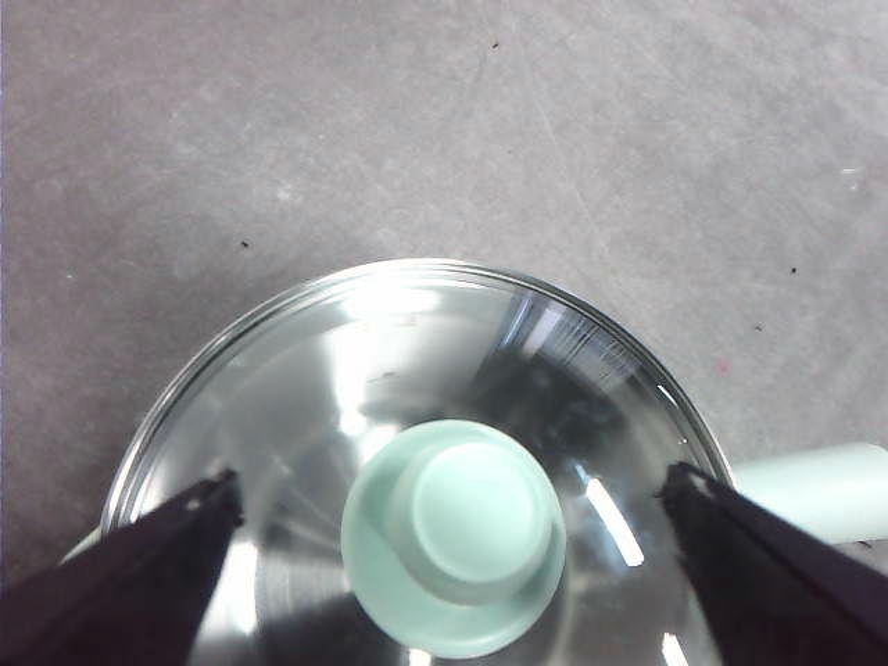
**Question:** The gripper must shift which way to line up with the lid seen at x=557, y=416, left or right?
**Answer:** right

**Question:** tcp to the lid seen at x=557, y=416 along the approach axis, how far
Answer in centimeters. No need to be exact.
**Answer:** around 6 centimeters

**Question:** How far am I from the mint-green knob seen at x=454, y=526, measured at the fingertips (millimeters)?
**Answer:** around 8 millimeters

